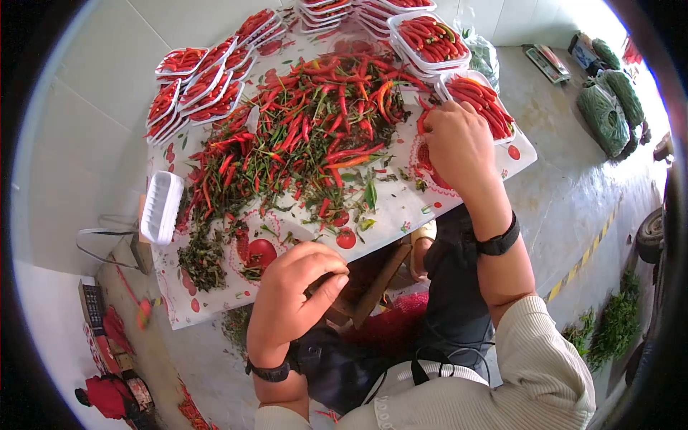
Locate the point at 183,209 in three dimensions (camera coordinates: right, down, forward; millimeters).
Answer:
(-303, -12, 332)

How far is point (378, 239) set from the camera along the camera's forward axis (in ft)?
0.905

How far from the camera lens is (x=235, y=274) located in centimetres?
29.4

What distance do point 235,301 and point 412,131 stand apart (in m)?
0.368

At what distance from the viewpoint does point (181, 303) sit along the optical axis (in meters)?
0.300

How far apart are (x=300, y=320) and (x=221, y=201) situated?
234 mm

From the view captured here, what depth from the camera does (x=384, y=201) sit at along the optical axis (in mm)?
283

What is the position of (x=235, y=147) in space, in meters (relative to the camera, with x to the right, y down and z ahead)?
(-0.172, -0.109, 0.304)

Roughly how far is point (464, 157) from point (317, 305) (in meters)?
0.210

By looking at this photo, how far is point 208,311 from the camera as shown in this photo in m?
0.292

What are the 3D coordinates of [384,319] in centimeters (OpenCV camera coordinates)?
(10.1, 25.8, 50.0)

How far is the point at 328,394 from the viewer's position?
333 millimetres

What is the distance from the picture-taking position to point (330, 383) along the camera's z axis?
34.6 cm

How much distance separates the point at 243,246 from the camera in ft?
0.989

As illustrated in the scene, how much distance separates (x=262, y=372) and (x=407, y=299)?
432 mm

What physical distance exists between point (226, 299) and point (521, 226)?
1009 millimetres

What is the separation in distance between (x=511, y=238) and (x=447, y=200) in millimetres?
103

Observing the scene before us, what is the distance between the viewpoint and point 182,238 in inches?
12.74
